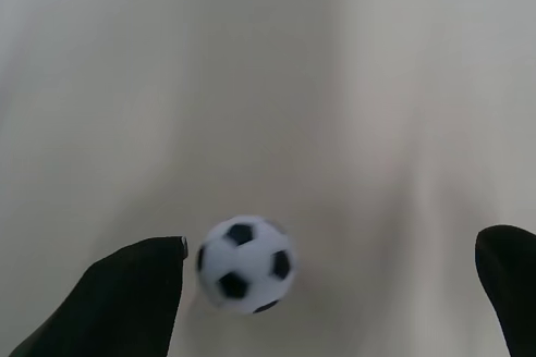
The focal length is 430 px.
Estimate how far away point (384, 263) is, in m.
0.121
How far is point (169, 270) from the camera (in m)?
0.088
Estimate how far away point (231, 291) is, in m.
0.090
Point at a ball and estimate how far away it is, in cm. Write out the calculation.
Position in the image: (245, 263)
Edge pixels: (196, 265), (295, 265)
Span in pixels = 295 - 196 = 99 px
Real span ≈ 2.2 cm
Distance = focal length * real span / span in pixels = 430 * 2.2 / 99 = 9.6 cm
